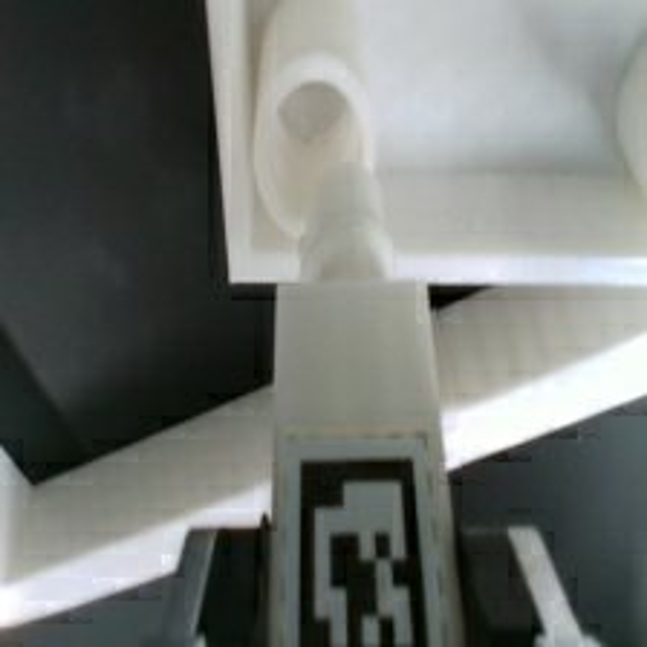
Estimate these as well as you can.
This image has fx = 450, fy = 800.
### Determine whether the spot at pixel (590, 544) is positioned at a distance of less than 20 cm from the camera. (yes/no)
no

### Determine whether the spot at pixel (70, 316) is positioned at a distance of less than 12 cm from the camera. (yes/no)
no

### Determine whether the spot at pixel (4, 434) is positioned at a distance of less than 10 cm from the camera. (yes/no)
no

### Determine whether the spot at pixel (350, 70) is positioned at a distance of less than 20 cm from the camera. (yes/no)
yes

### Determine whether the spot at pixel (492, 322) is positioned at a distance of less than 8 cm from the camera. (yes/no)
no

